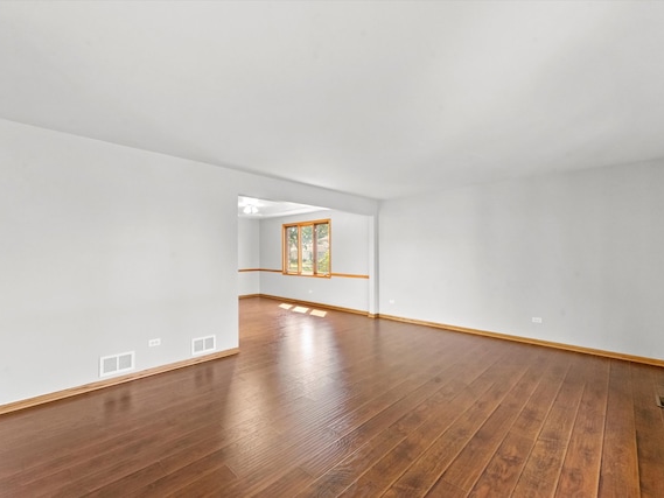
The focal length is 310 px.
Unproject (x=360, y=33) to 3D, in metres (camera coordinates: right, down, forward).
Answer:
(0.14, -1.09, 1.57)

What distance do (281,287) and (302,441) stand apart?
673cm

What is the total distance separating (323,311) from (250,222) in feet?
13.4

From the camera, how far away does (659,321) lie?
12.5ft

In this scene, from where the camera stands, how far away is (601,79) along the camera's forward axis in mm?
2081

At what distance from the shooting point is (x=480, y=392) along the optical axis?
3049 millimetres

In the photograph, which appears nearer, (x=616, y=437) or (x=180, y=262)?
(x=616, y=437)

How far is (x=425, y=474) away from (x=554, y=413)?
1506 mm

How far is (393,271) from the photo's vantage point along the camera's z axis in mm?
6309

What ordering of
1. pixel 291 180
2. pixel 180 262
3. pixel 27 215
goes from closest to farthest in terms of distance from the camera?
pixel 27 215, pixel 180 262, pixel 291 180

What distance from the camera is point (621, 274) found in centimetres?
405

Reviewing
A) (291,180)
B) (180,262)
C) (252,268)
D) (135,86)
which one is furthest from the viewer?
(252,268)

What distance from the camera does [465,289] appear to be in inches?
211

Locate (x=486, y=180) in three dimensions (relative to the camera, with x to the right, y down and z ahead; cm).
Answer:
(236, -106, 487)

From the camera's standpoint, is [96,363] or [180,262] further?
[180,262]

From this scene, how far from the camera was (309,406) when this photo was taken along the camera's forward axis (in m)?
2.71

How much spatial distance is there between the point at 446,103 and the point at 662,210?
3482 millimetres

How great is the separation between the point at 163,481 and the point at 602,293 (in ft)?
16.9

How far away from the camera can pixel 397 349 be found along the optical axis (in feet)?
14.4

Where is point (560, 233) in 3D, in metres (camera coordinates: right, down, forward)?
(3.21, -0.21, 4.49)

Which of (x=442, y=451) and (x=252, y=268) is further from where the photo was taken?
(x=252, y=268)

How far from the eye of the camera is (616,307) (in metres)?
4.07

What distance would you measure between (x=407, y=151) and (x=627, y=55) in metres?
1.81
